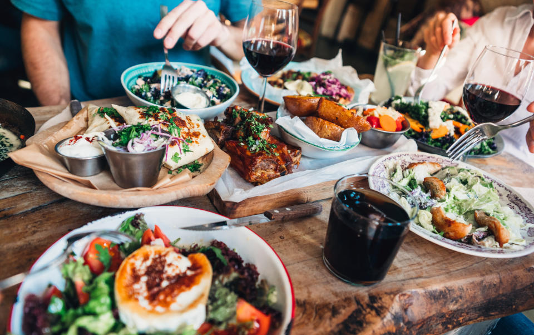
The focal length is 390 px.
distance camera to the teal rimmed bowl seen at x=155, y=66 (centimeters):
74
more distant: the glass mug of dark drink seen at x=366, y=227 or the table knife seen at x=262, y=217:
table knife
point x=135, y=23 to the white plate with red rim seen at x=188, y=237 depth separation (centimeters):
40
